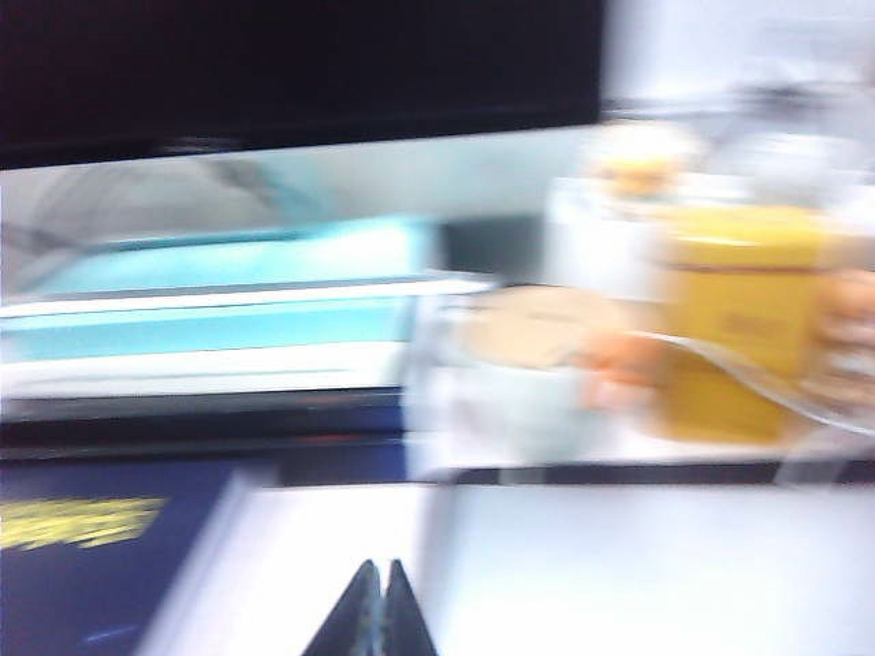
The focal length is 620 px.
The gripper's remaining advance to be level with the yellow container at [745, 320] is 23.5 cm.
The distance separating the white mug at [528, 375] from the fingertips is 23.9 cm.
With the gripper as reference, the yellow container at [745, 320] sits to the right.
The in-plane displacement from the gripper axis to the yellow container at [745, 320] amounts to 16.9 cm to the right and 9.5 cm down.
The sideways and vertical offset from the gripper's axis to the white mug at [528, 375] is 4.9 cm to the right and 11.2 cm down.
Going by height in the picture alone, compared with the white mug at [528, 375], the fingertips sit lower.
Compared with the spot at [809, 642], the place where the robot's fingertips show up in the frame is higher.
